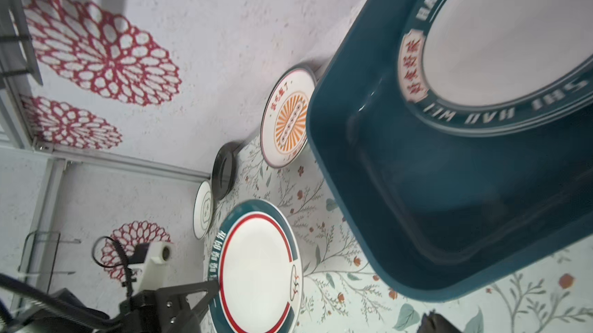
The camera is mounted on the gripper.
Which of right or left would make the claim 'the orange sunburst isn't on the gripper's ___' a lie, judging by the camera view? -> left
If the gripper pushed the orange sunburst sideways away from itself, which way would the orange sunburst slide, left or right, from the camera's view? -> left
